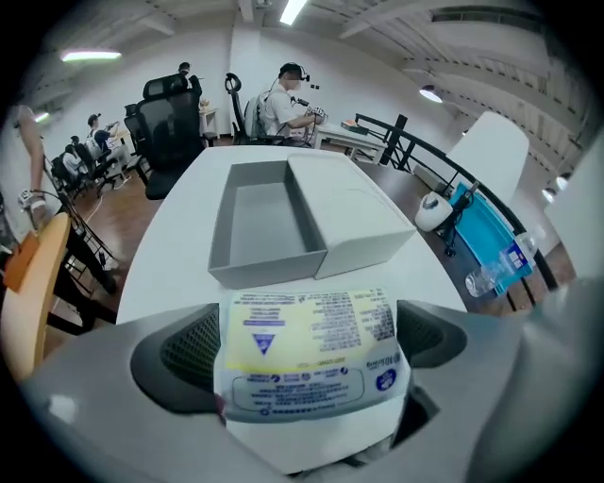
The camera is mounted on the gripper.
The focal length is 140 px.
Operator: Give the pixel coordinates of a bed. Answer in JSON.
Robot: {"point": null}
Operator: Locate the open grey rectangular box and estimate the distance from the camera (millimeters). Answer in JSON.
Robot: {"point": [264, 222], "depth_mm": 240}
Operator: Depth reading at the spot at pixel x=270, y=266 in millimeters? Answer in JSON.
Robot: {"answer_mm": 144}
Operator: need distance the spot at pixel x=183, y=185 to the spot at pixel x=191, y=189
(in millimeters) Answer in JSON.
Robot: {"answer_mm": 37}
